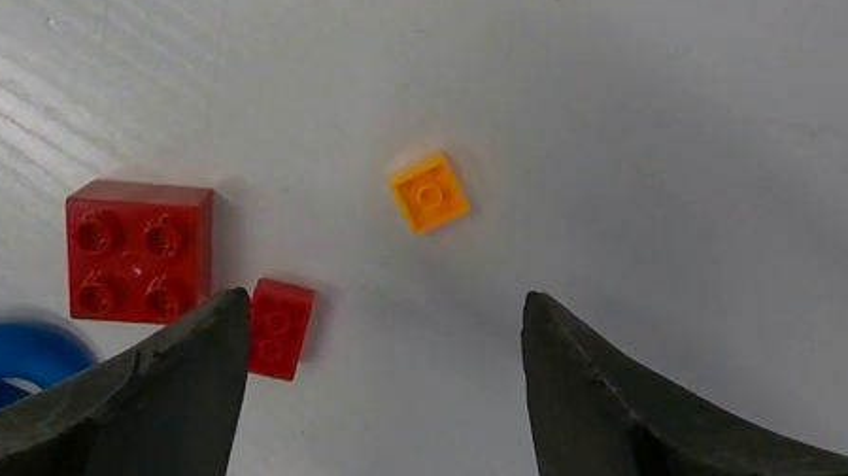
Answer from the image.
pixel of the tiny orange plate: (x=429, y=189)
